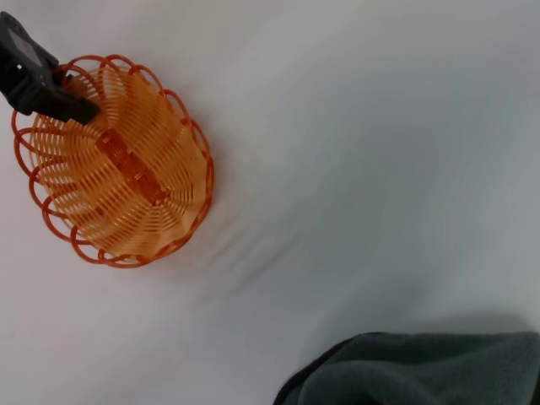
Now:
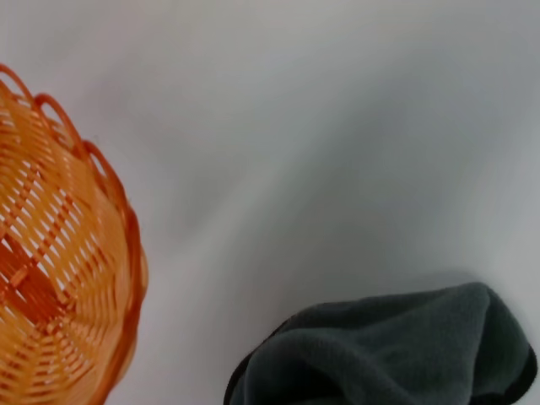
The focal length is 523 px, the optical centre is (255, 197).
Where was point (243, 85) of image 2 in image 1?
[312, 108]
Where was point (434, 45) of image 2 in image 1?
[505, 91]
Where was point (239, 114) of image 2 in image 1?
[305, 136]
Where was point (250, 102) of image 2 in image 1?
[317, 125]
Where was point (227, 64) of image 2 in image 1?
[299, 86]
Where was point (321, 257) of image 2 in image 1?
[371, 283]
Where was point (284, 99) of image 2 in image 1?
[351, 126]
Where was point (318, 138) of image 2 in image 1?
[380, 168]
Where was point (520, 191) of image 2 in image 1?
out of view
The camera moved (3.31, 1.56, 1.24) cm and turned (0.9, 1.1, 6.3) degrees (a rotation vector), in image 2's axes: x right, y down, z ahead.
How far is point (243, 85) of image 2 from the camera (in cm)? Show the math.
Same point in image 1: (312, 108)
Lens distortion: small
Corrected for the turn = (312, 108) rotated by (-0.9, -1.1, -6.3) degrees = (292, 111)
Disparity in x = 292 - 243 = 49 px
Pixels from centre = 292 - 255 = 37 px
Depth = (focal length * move right - pixels from centre * move ahead) / disparity = (523 * 3.31 - 37 * 1.24) / 49 = (1731.13 - 45.88) / 49 = 1685.25 / 49 = 34.4 cm
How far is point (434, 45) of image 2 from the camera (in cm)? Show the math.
Same point in image 1: (505, 91)
Lens distortion: small
Corrected for the turn = (505, 91) rotated by (-0.9, -1.1, -6.3) degrees = (479, 75)
Disparity in x = 479 - 434 = 45 px
Pixels from centre = 479 - 255 = 224 px
Depth = (focal length * move right - pixels from centre * move ahead) / disparity = (523 * 3.31 - 224 * 1.24) / 45 = (1731.13 - 277.76) / 45 = 1453.37 / 45 = 32.3 cm
